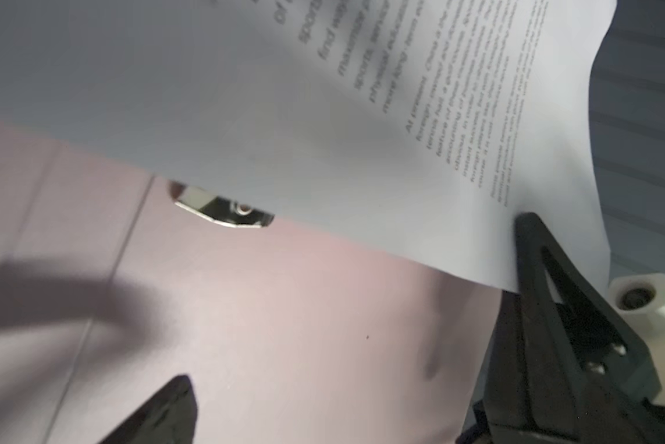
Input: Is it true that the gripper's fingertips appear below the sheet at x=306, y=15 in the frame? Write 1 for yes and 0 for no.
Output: 1
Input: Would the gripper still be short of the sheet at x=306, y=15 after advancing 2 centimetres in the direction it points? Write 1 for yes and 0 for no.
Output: 1
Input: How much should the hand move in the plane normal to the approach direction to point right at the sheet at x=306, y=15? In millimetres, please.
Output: 19 millimetres left / 77 millimetres up
